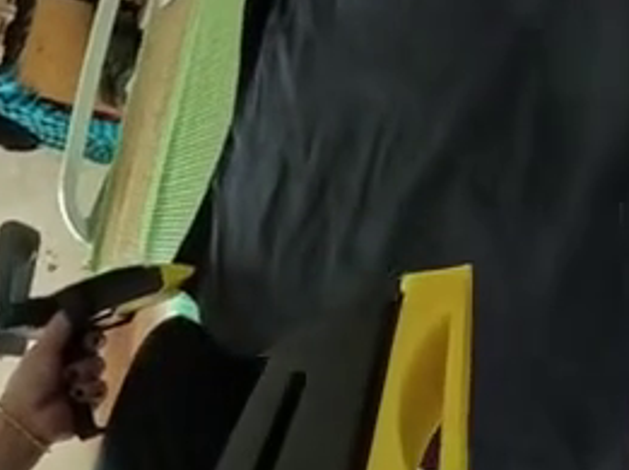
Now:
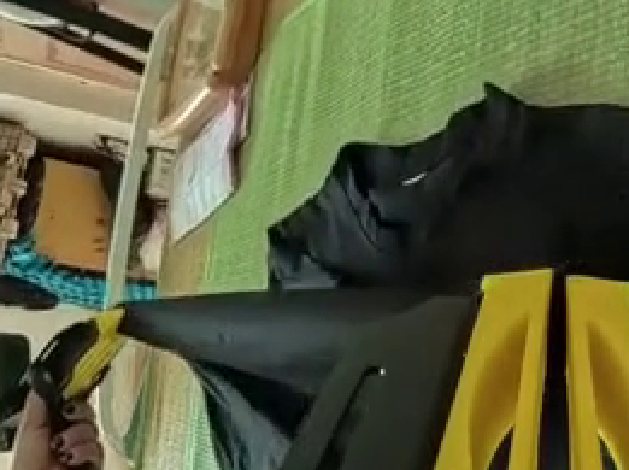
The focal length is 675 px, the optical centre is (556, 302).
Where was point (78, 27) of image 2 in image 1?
out of view
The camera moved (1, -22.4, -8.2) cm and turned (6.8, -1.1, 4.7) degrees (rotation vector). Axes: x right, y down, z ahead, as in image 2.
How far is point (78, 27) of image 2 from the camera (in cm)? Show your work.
In image 1: out of view, so can't triangulate
Depth by eye ≈ 121.1 cm
